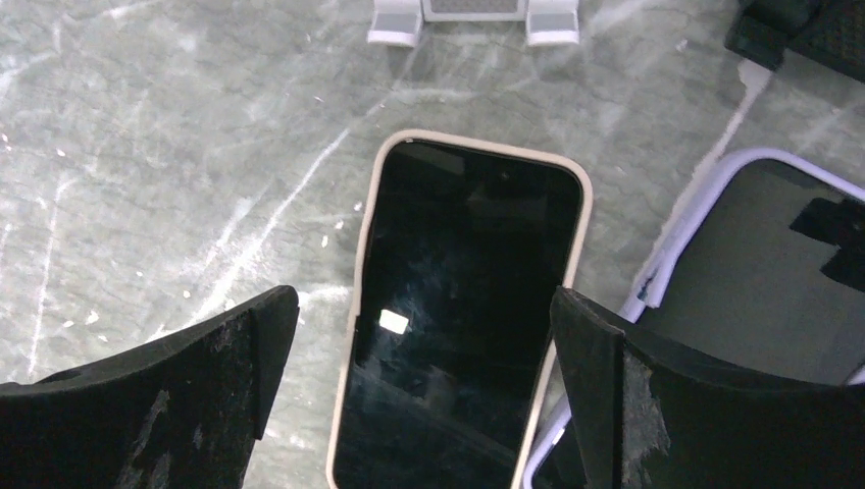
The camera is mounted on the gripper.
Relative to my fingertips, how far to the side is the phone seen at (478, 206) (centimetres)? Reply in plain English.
The horizontal offset in the image from the tool tip to the phone seen at (478, 206) is 1.9cm right.
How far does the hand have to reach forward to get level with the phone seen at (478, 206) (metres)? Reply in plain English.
In the pointing direction, the distance still to close between the jaws and the phone seen at (478, 206) is 0.030m.
